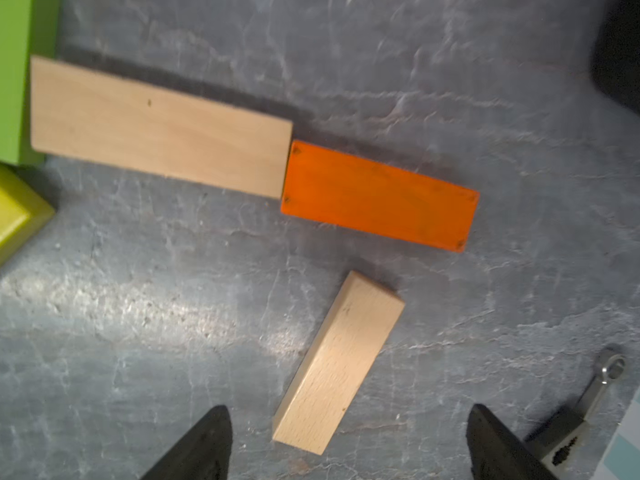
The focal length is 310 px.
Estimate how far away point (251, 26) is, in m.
0.126
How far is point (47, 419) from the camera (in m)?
0.147
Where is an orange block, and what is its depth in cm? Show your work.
Location: (343, 190)
Opposite edges: (286, 175), (470, 226)
Apparent span = sqrt((470 - 286)^2 + (226 - 175)^2) = 191 px
Actual span: about 8.9 cm
Distance from the camera = focal length * actual span / apparent span = 310 * 8.9 / 191 = 14.4 cm
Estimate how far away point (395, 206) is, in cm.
14.0
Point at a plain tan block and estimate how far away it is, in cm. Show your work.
Location: (364, 313)
Opposite edges: (290, 444), (379, 285)
Apparent span = sqrt((379 - 290)^2 + (444 - 285)^2) = 182 px
Actual span: about 9.1 cm
Distance from the camera = focal length * actual span / apparent span = 310 * 9.1 / 182 = 15.5 cm
